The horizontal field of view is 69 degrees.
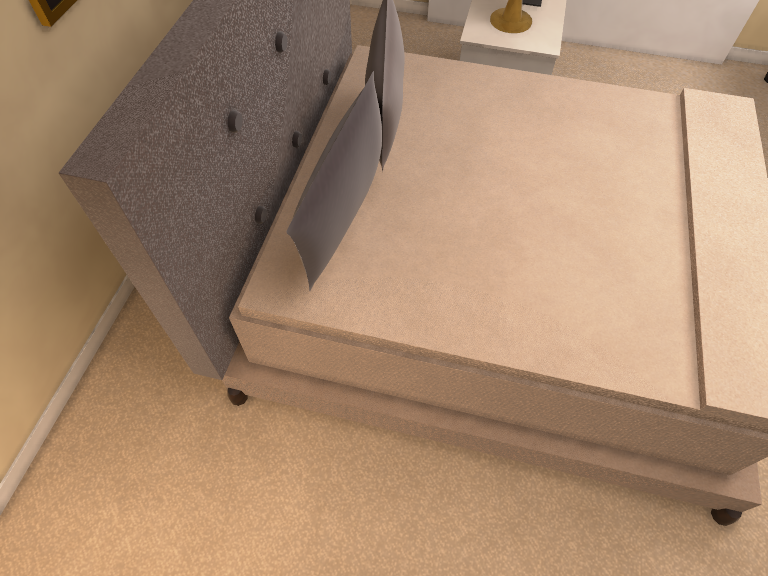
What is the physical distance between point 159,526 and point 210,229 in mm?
1195

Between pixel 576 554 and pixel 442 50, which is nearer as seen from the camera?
pixel 576 554

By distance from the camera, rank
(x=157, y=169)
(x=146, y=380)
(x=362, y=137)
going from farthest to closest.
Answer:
(x=146, y=380) > (x=362, y=137) > (x=157, y=169)

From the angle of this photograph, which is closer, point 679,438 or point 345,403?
point 679,438

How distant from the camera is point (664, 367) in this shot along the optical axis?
180.6cm

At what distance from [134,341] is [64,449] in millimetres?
525

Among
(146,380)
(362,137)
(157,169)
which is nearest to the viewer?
(157,169)

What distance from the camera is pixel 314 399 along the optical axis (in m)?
2.21

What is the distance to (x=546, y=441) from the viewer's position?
6.879 ft

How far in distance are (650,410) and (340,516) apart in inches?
46.96

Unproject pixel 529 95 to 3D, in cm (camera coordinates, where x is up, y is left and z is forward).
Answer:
(87.8, -66.3, 254.0)

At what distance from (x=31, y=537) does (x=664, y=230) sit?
266.5 centimetres

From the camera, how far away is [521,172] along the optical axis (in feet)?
7.47

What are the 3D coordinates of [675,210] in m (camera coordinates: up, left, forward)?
(0.302, -1.136, 2.170)

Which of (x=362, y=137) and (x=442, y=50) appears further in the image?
(x=442, y=50)

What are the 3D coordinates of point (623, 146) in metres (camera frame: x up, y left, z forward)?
(0.600, -1.016, 2.363)

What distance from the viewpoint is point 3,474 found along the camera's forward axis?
2.13 m

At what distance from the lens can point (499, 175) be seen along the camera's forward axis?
7.435 ft

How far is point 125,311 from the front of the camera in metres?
2.65

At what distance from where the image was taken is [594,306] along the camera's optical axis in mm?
1930

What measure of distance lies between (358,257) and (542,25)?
177.8cm

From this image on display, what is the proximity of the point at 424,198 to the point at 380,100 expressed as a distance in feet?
1.64

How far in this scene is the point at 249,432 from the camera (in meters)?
2.33
